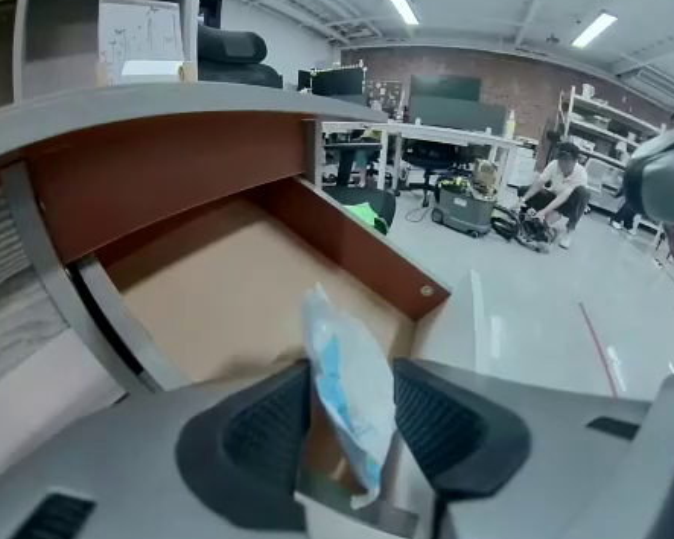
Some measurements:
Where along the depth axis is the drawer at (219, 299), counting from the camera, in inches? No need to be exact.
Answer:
6 inches
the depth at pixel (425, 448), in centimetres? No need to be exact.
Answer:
8 centimetres
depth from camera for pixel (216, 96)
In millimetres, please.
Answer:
69 millimetres
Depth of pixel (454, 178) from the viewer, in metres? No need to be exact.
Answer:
1.54 metres
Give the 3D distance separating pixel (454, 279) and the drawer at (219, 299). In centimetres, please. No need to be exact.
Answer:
131 centimetres
